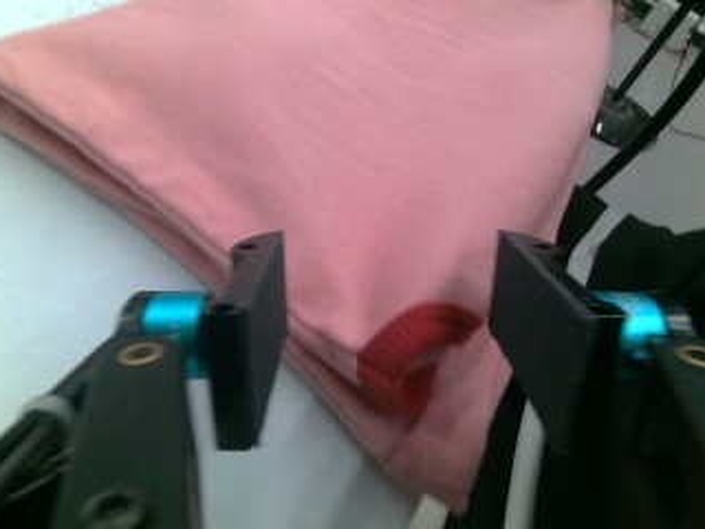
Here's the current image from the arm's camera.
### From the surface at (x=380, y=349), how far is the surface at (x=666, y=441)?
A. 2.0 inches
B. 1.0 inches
A. 2.0 inches

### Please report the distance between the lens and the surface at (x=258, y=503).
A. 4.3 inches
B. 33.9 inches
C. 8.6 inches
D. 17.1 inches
A. 4.3 inches

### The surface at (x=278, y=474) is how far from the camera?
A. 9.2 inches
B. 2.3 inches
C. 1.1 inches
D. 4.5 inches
D. 4.5 inches

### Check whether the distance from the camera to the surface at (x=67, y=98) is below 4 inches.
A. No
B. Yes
A. No

